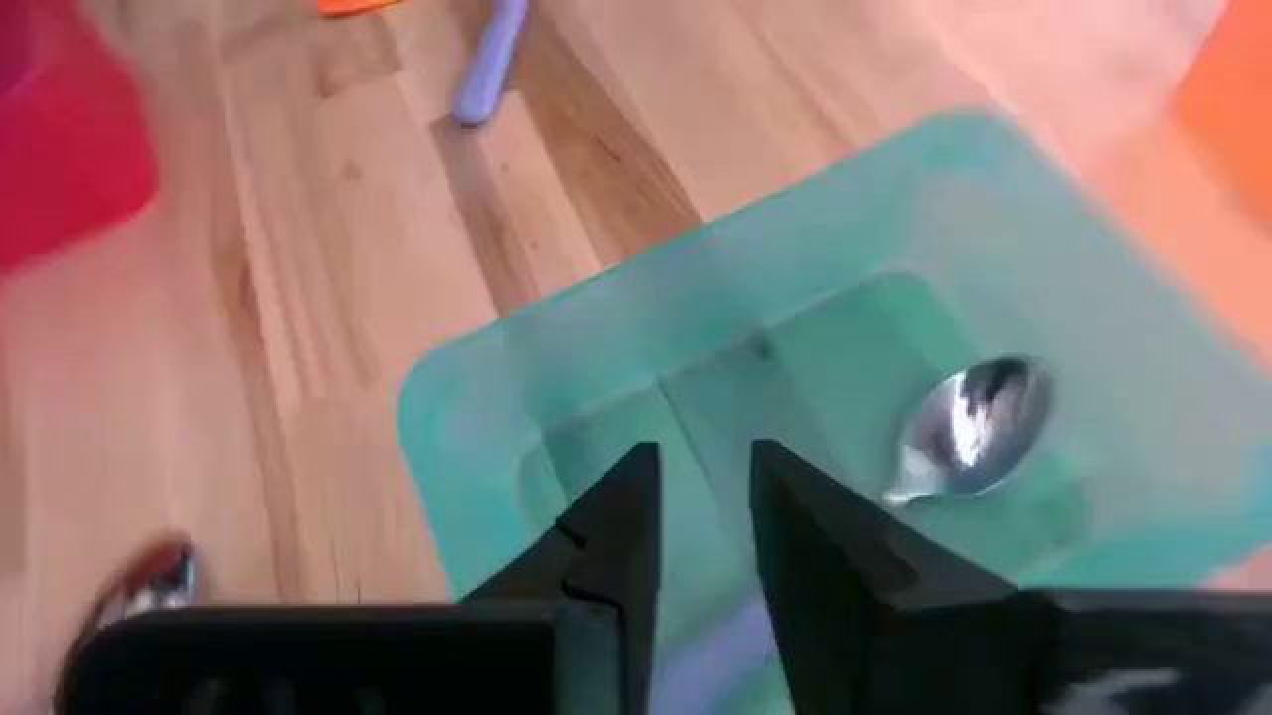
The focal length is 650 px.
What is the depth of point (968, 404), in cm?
20.3
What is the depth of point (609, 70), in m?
0.297
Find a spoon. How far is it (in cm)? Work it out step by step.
Pixel: (974, 428)
Edge pixels: (927, 495), (1023, 356)
Size in the image = √((1023 − 927)² + (495 − 356)²) = 169 px
Real size ≈ 5.4 cm
Distance from the camera = focal length × real size / size in the image = 650 × 5.4 / 169 = 20.8 cm
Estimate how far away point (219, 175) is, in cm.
28.9
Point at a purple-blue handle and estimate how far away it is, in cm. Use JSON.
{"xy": [487, 70], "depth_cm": 29.6}
